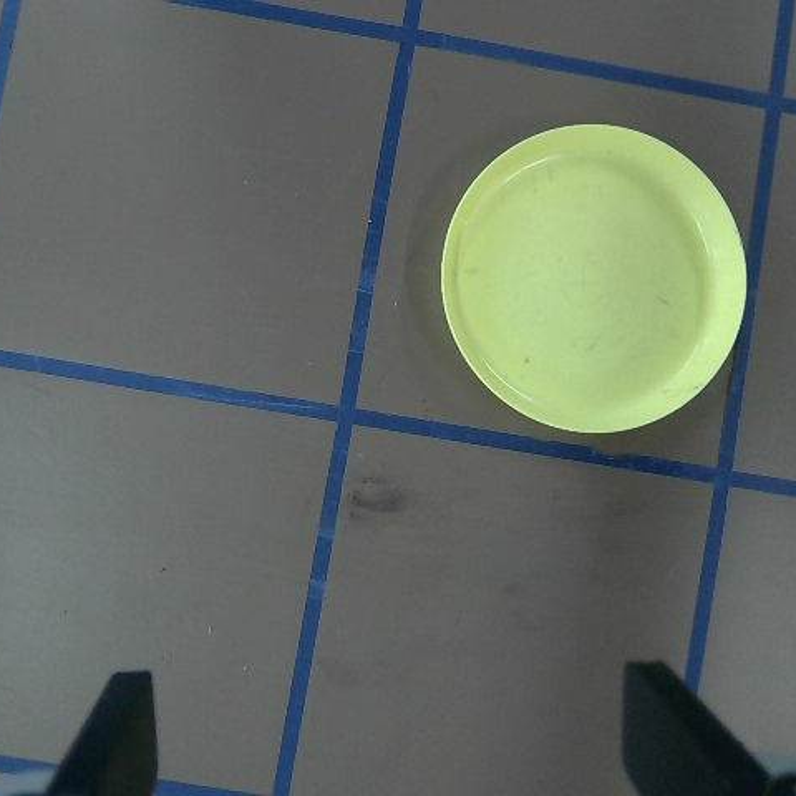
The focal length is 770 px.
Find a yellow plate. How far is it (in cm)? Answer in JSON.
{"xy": [596, 281], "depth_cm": 47.1}
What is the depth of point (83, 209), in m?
0.465
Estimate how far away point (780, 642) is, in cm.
47.3
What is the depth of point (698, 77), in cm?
48.0
